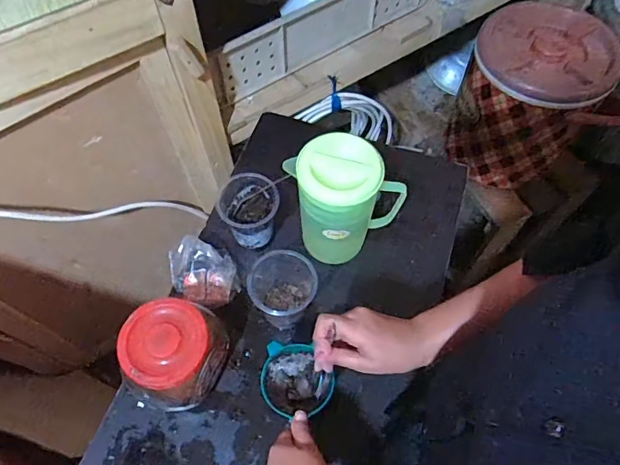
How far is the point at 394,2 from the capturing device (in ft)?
3.258

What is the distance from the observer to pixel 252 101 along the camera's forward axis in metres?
0.929

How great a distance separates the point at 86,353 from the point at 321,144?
36.43 inches

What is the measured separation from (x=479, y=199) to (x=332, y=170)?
65.3 centimetres

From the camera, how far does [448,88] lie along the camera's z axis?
1.580 meters

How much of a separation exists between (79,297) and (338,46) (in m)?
0.791

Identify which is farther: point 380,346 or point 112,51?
point 112,51

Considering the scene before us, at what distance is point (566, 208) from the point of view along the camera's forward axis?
3.615 ft

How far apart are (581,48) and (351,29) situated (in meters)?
0.452

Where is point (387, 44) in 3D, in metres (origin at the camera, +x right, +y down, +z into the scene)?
(0.170, -0.413, 1.023)

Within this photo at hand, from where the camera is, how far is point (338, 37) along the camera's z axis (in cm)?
96.9

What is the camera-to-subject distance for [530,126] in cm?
93.8

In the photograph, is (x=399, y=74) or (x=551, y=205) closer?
(x=551, y=205)

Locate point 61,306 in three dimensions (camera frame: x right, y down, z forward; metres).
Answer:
(-0.545, 0.162, 1.014)

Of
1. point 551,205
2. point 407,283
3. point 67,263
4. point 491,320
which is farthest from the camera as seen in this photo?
point 551,205

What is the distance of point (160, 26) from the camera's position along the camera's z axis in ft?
2.170

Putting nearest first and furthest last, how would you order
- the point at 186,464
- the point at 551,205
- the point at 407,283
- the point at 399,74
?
the point at 186,464, the point at 407,283, the point at 551,205, the point at 399,74

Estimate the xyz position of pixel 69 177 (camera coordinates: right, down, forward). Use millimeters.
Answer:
(-417, -96, 800)

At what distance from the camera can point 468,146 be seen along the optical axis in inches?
41.57

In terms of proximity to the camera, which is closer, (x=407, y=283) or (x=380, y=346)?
(x=380, y=346)

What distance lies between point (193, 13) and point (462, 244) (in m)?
0.807

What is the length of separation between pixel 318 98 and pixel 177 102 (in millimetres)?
324

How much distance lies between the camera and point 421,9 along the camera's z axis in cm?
103.3
